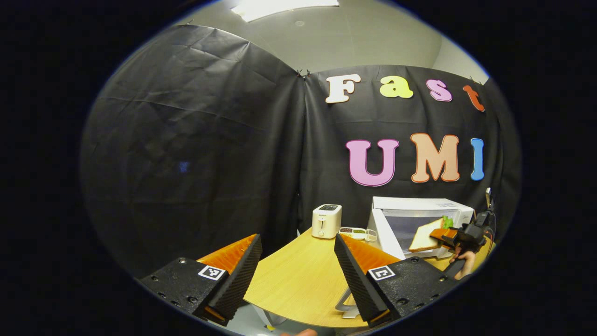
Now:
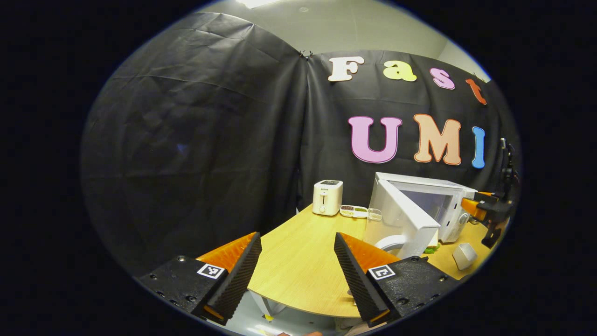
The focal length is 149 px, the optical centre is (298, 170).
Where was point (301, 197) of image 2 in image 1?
[302, 220]
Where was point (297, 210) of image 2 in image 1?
[298, 232]
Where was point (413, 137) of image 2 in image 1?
[410, 158]
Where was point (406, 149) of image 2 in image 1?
[403, 170]
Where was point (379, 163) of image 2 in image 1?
[377, 186]
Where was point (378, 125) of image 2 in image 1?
[376, 148]
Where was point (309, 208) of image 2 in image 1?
[309, 232]
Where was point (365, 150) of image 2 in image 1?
[363, 174]
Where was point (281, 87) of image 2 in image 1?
[279, 113]
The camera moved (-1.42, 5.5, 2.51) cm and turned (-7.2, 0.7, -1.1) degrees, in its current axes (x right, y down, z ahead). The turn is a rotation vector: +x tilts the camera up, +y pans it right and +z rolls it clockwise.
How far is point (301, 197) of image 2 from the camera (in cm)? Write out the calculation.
Same point in image 1: (302, 220)
Lens distortion: too large to triangulate
Depth by eye: about 96.0 cm
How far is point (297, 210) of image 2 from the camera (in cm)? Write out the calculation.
Same point in image 1: (298, 232)
Lens distortion: too large to triangulate
Depth by eye: about 98.5 cm
